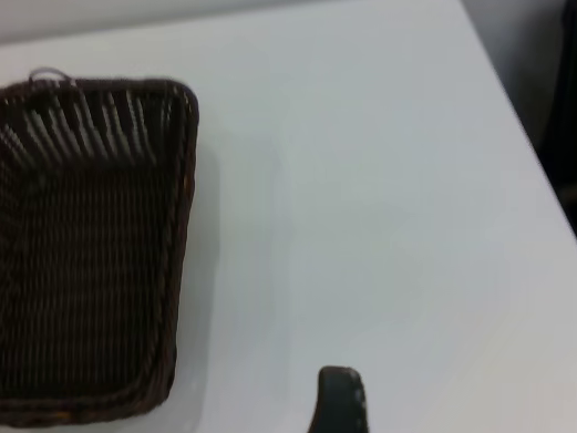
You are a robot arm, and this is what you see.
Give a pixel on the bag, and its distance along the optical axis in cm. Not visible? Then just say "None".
None

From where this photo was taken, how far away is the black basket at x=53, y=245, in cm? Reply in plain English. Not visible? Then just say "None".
Close to 56.9cm.

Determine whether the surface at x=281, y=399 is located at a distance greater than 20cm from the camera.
yep

